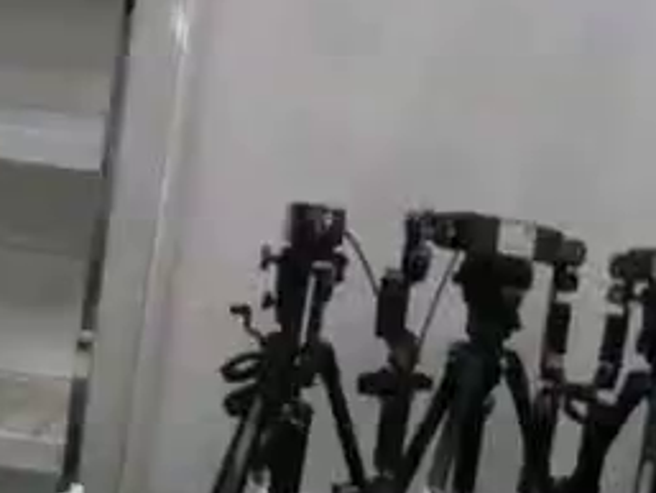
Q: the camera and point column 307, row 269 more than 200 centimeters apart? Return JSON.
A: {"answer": false}
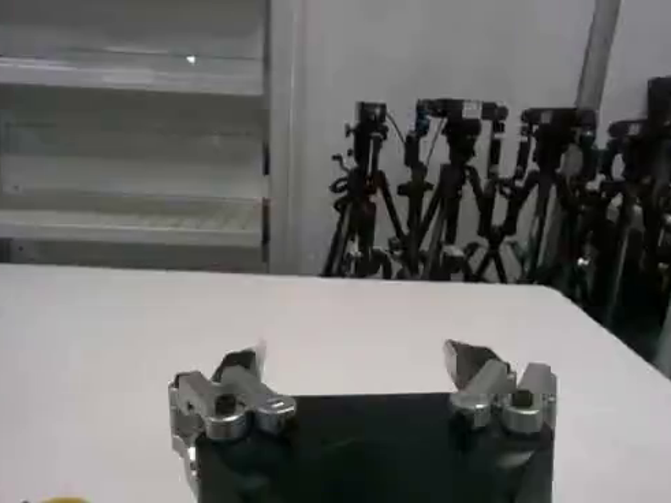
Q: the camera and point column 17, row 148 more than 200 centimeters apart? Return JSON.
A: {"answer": false}
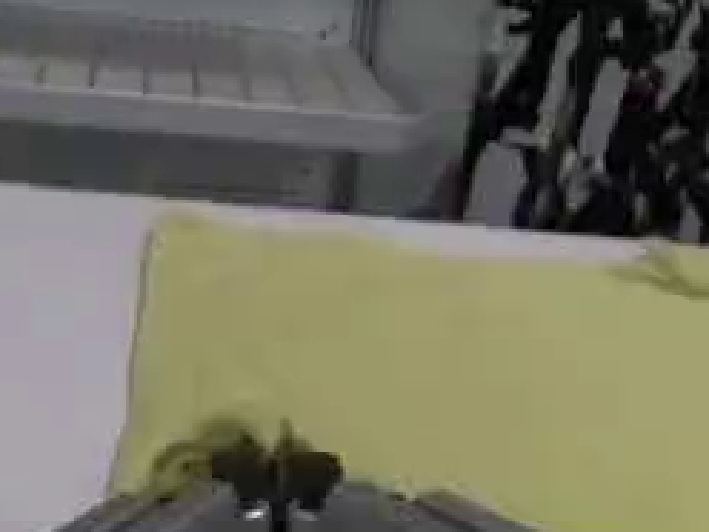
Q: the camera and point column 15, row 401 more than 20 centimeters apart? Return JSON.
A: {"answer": true}
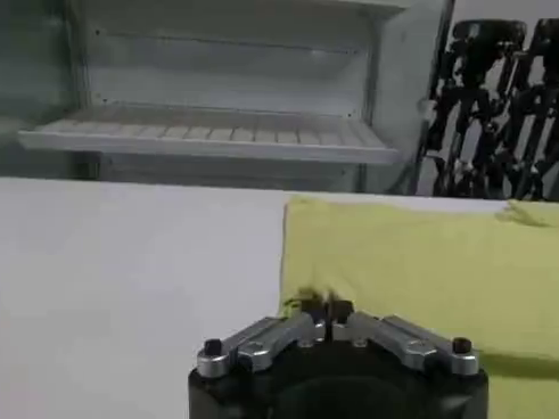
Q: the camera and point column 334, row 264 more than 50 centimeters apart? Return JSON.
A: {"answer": false}
